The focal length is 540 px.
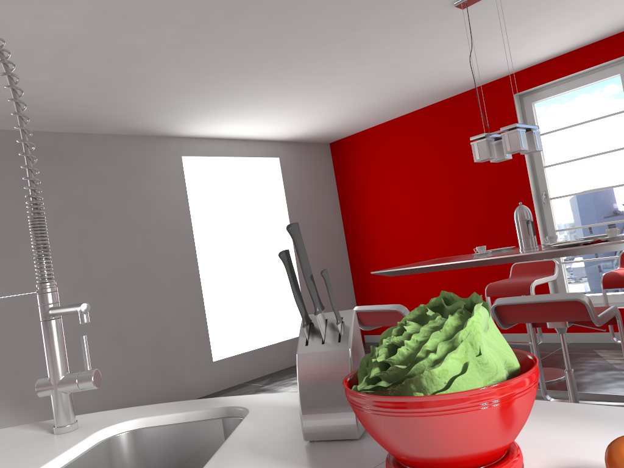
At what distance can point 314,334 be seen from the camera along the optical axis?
854mm

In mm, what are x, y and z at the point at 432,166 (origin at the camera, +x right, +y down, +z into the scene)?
(1322, -746, 5934)

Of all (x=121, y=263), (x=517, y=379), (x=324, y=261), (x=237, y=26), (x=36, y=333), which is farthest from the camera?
(x=324, y=261)

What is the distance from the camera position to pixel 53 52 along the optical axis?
126 inches

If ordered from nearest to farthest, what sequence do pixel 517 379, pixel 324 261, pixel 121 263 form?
1. pixel 517 379
2. pixel 121 263
3. pixel 324 261

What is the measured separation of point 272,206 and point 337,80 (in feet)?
7.65

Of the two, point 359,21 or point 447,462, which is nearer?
point 447,462

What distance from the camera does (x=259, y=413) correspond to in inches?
40.0

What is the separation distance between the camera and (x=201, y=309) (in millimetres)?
5403

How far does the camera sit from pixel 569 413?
0.76 metres

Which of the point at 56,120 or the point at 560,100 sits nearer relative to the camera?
the point at 56,120

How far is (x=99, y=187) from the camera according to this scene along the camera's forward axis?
4.88 metres

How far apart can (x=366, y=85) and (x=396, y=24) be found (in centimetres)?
123

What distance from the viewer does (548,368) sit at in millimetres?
4222

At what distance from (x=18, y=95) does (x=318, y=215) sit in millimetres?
5586

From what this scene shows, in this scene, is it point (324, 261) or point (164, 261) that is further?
point (324, 261)

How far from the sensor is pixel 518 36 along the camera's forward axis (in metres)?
4.20

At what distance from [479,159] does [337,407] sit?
276 cm

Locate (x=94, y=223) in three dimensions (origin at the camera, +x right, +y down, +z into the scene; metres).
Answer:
(-1.93, -0.09, 4.80)

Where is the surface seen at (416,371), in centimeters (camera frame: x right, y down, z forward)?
(11, 15, 58)

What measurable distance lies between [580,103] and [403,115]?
6.19ft

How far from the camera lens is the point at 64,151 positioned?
472cm

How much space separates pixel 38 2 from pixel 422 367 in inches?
111
